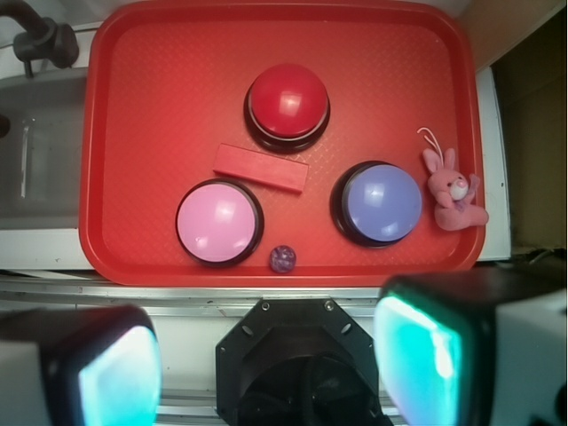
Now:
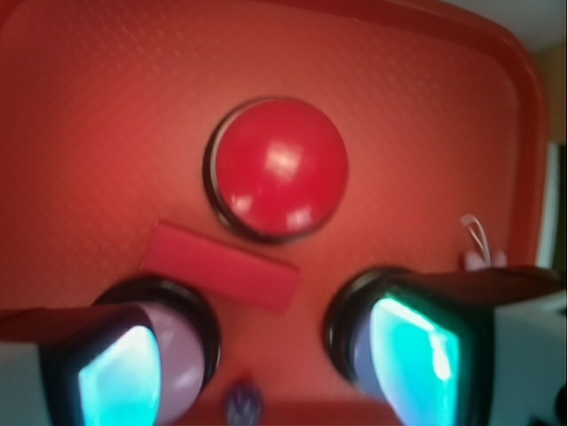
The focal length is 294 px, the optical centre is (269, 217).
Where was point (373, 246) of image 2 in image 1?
[356, 152]
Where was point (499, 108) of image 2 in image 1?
[432, 57]
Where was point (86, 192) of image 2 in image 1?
[177, 135]
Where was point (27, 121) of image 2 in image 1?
[140, 99]
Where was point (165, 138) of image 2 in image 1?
[220, 100]
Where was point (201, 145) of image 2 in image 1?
[241, 102]
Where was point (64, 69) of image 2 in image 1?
[159, 70]
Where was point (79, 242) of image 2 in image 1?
[174, 164]
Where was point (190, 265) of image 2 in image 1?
[240, 167]
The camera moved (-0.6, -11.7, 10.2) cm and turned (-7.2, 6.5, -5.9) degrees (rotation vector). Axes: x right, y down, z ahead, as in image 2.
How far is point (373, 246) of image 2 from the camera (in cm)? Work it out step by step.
Same point in image 1: (356, 152)
Lens distortion: small
Corrected for the turn = (356, 152) rotated by (7.2, -6.5, 5.9) degrees = (331, 122)
Parallax in y = 122 - 246 = -124 px
Pixels from centre = 122 - 217 = -95 px
Depth = (focal length * move down - pixels from centre * move ahead) / parallax = (294 * (-11.7) - (-95) * 10.2) / (-124) = (-3439.8 - (-969)) / (-124) = -2470.8 / (-124) = 19.9 cm
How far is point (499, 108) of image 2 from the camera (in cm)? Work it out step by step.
Same point in image 1: (432, 57)
Lens distortion: too large to triangulate
Estimated depth ≈ 20.4 cm
